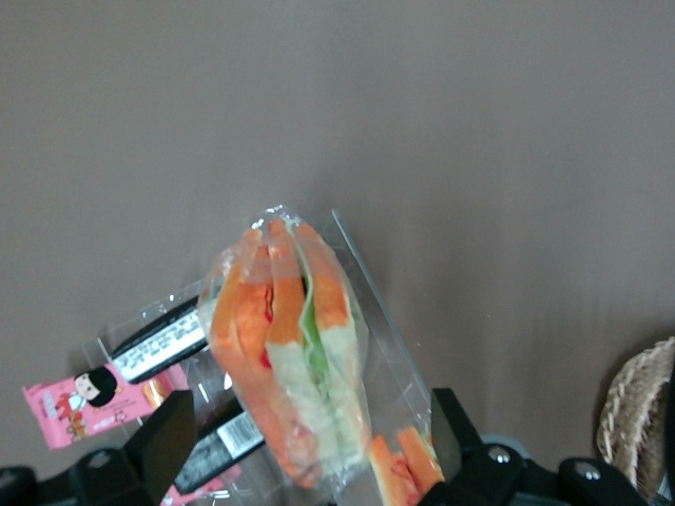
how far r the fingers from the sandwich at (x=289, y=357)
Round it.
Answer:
0.02 m
